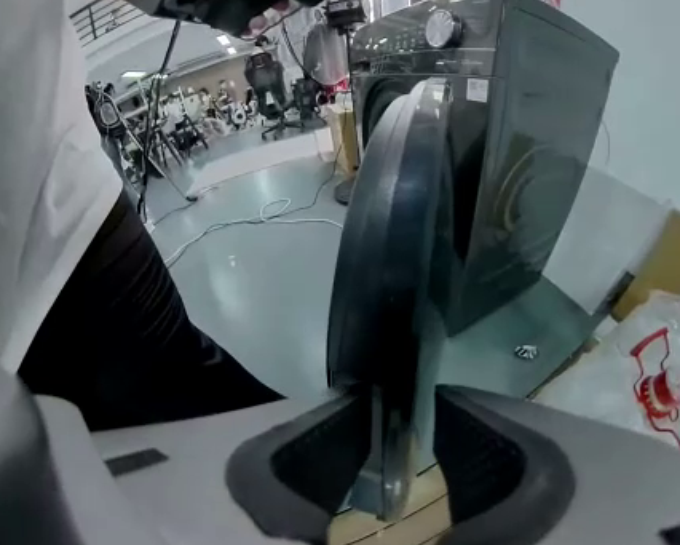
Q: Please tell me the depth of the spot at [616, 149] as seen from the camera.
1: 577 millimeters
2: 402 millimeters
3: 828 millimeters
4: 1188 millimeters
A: 2
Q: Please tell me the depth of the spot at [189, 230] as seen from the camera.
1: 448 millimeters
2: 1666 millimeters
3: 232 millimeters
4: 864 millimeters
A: 2
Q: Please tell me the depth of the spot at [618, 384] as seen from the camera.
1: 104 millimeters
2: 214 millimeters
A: 2
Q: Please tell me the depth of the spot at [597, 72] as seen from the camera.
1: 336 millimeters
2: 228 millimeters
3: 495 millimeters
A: 2
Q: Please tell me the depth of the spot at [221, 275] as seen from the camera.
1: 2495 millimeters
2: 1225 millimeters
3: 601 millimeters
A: 2
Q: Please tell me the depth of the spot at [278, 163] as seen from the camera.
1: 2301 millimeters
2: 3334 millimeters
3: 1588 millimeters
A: 1
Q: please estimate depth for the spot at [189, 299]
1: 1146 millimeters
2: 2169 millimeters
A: 1
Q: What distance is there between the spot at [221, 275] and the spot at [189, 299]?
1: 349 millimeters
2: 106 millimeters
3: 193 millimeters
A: 3
